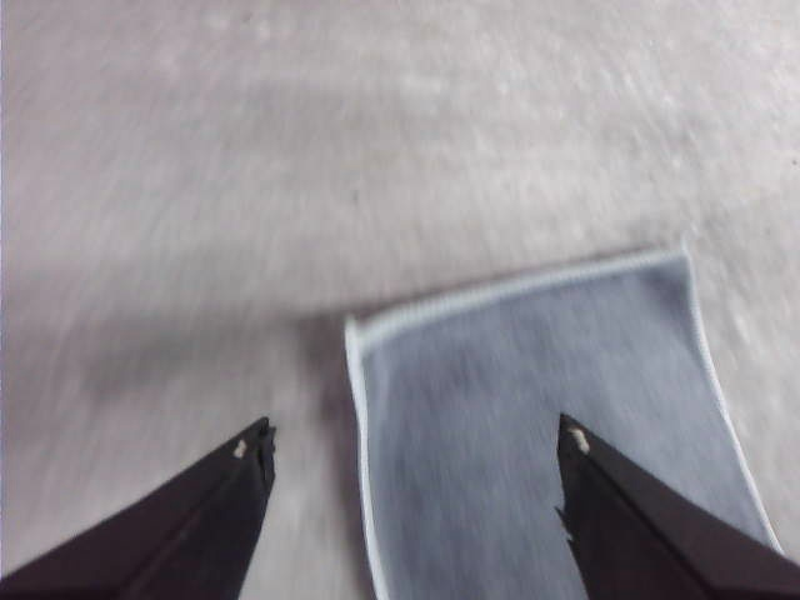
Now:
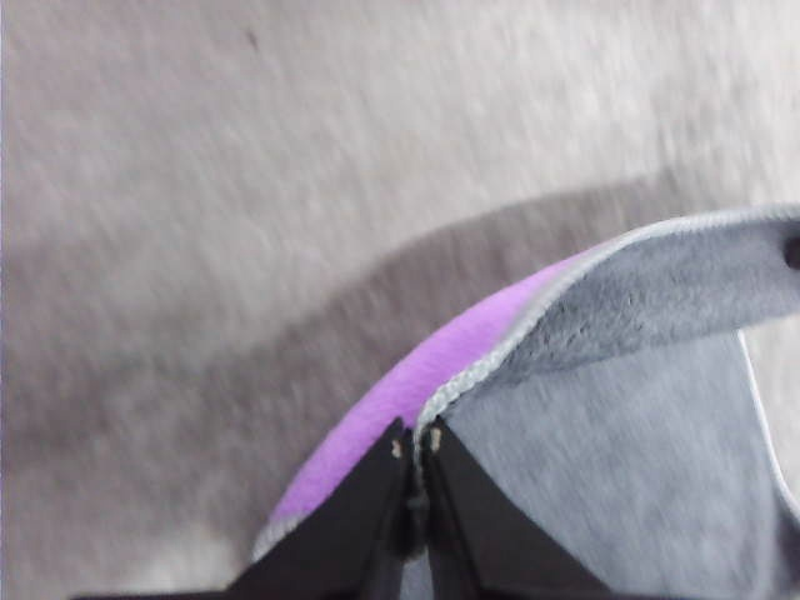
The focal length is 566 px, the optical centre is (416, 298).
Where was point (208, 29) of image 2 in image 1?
[333, 197]
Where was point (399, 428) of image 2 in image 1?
on the gripper
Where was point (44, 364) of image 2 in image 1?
[244, 366]
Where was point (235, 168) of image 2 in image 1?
[344, 270]
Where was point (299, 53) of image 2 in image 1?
[381, 207]
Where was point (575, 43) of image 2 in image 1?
[565, 195]
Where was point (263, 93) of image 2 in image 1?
[361, 229]
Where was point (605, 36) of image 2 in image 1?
[588, 190]
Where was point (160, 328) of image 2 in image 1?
[301, 354]
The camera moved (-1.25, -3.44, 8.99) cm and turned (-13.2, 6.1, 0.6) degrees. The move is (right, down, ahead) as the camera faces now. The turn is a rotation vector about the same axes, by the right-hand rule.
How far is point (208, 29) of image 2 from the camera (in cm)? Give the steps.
In image 1: (333, 197)
Lens distortion: small
Without the rotation = (333, 197) rotated by (13.2, -6.1, -0.6) degrees = (260, 51)
Disparity in x = 260 - 208 = 52 px
Pixels from centre = 260 - 416 = -156 px
Depth = (focal length · move right - pixels from centre · move ahead) / disparity = (566 · (-1.25) - (-156) · 8.99) / 52 = (-707.5 - (-1402.44)) / 52 = 694.94 / 52 = 13.4 cm
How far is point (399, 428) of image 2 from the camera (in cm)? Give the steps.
In image 1: it moves with the camera, so can't triangulate
Depth ≈ 12.0 cm
